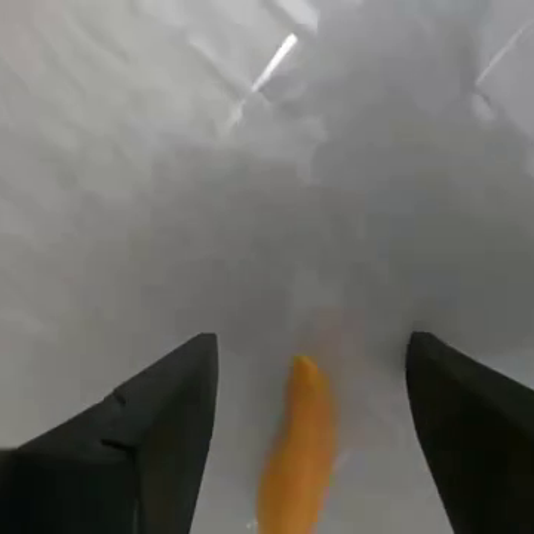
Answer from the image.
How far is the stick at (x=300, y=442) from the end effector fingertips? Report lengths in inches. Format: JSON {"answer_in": 0.9}
